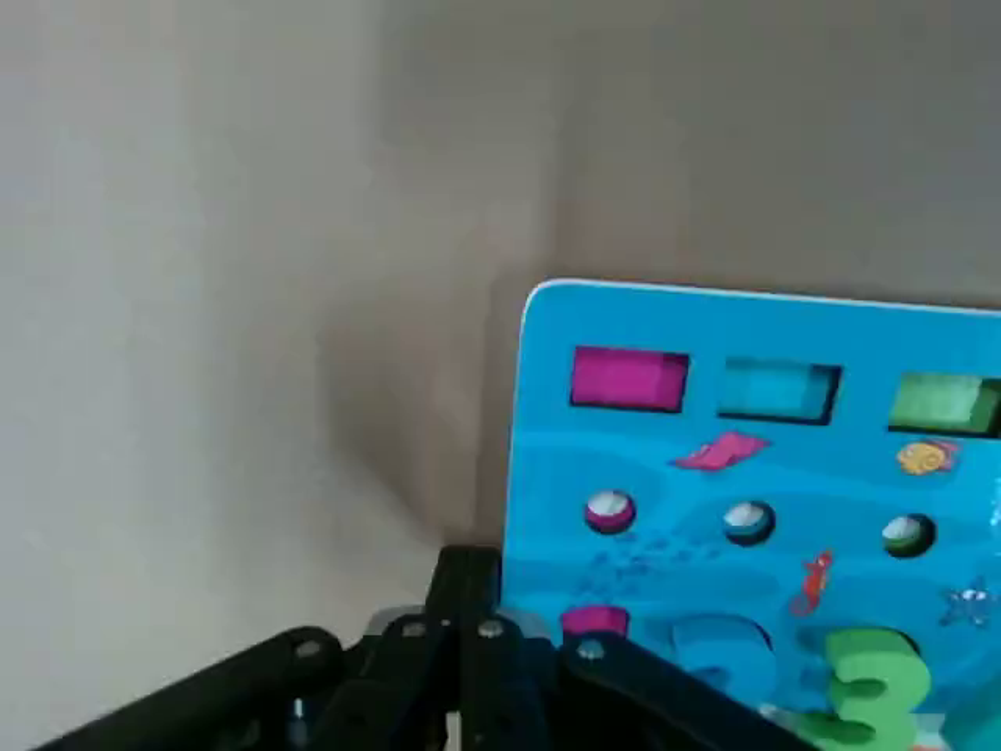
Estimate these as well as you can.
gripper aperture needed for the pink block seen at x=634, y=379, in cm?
1.2 cm
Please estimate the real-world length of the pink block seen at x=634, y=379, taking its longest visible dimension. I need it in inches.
I make the pink block seen at x=634, y=379 about 0.9 in.
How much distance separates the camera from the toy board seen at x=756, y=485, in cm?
13.4 cm or so.
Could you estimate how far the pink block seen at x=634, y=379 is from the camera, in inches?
The pink block seen at x=634, y=379 sits about 5.1 in away.
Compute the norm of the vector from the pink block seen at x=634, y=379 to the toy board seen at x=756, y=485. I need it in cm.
Best guess: 3.7 cm.
